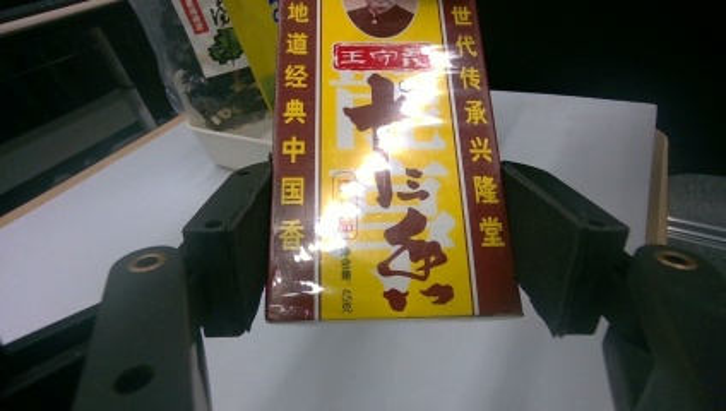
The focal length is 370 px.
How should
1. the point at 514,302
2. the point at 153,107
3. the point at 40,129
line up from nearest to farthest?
the point at 514,302 < the point at 40,129 < the point at 153,107

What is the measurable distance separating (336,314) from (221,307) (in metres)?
0.022

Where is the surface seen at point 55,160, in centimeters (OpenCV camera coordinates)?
(-121.7, -18.2, 146.1)

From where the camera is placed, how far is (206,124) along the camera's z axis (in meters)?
0.356

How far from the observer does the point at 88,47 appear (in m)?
1.473

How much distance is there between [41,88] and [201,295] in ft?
7.085

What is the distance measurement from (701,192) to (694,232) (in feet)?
0.629

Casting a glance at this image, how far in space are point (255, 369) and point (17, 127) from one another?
2054mm

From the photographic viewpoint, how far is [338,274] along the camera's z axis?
7.8cm

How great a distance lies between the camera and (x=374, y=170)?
0.086 metres

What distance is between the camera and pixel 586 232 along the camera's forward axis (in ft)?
0.204

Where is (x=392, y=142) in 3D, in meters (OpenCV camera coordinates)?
(0.007, -0.015, 0.089)

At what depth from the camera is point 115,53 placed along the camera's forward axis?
145.0cm

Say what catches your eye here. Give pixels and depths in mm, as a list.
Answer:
- box (386, 172): 86 mm

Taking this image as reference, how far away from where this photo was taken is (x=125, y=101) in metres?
1.594

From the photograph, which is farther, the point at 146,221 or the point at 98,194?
the point at 98,194

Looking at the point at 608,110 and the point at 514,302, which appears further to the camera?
the point at 608,110

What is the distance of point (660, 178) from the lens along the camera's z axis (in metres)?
0.275
